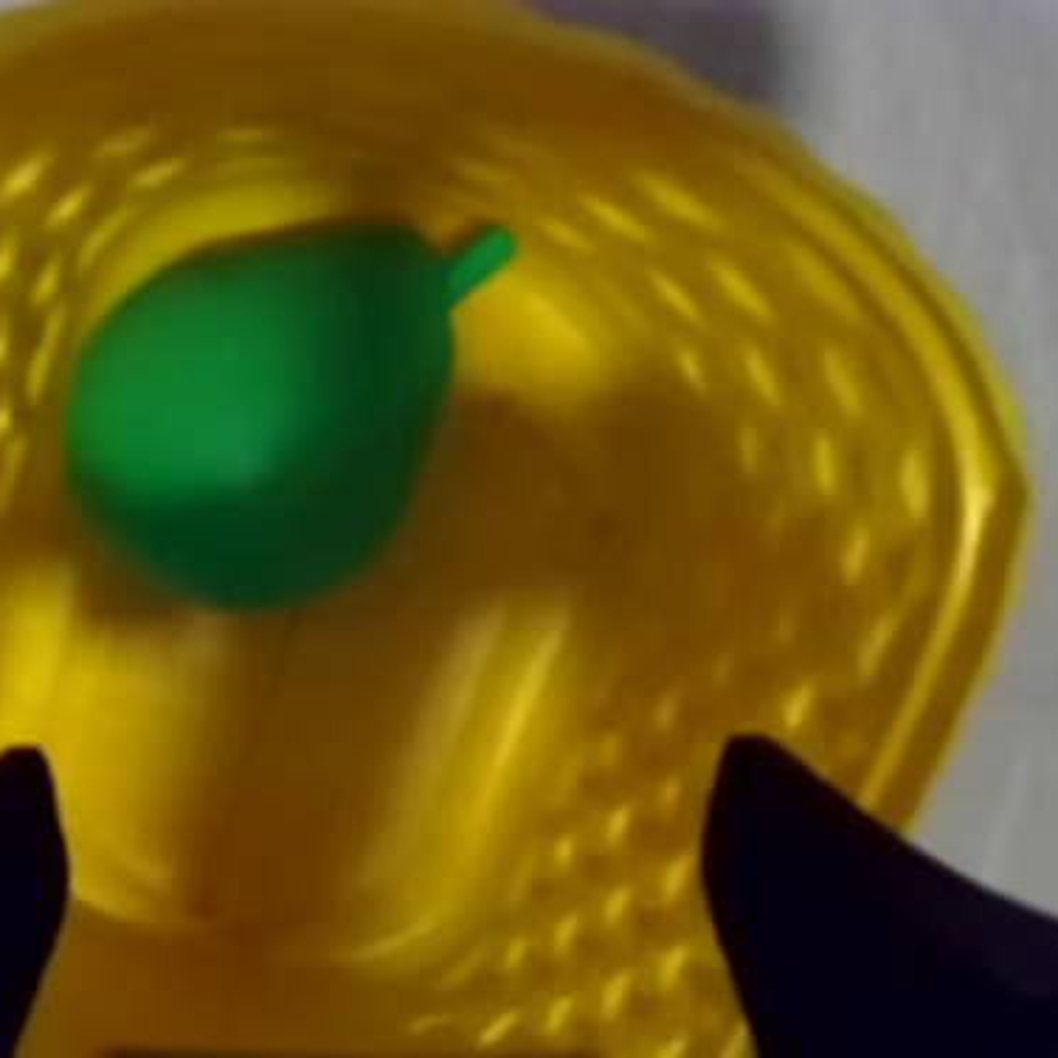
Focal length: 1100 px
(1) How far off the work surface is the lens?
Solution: It's 23.6 cm up.
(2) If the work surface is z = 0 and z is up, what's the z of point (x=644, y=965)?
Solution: It's 6.1 cm up.
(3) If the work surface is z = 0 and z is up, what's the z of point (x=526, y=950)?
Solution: Its height is 2.9 cm.
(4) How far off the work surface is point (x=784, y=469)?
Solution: Its height is 4.6 cm.
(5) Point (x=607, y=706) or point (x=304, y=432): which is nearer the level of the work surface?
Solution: It's point (x=607, y=706).
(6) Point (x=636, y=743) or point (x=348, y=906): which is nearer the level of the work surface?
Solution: Point (x=348, y=906) is lower.
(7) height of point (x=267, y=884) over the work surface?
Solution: It's 0.0 cm up.
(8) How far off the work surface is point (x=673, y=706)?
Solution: Its height is 3.4 cm.
